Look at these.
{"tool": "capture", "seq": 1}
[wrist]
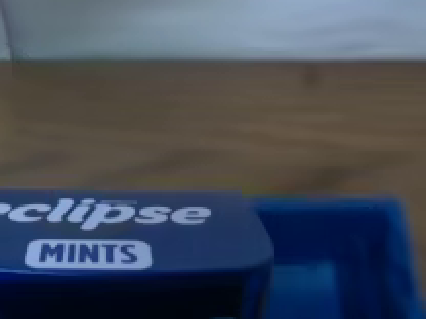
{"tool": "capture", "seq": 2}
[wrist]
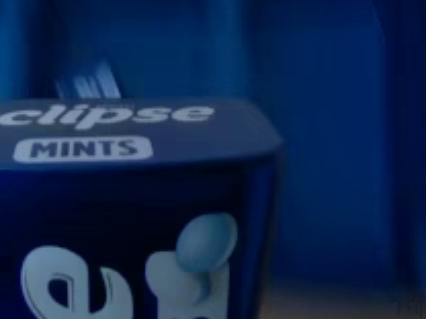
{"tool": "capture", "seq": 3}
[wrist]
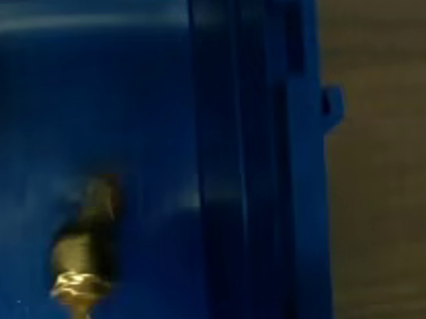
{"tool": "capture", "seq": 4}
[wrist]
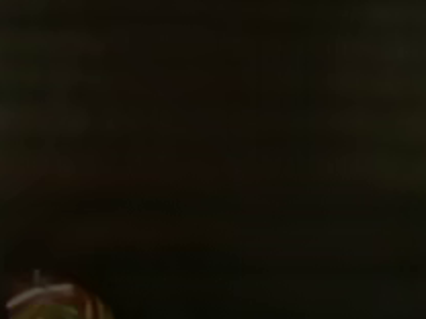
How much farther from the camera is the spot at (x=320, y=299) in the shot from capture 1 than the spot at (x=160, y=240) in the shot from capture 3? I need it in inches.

6.2 inches

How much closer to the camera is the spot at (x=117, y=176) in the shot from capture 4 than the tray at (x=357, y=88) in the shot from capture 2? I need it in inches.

11.9 inches

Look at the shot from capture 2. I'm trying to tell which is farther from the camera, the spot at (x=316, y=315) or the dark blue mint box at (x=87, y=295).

the spot at (x=316, y=315)

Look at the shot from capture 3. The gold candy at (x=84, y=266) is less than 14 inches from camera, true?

yes

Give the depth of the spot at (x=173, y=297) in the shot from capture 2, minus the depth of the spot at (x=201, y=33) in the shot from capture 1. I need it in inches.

-12.5 inches

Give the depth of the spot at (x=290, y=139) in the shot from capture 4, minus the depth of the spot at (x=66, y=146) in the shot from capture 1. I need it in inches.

-12.2 inches

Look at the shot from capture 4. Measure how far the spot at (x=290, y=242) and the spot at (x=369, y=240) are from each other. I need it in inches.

0.4 inches

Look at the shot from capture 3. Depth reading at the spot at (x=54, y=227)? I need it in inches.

7.9 inches

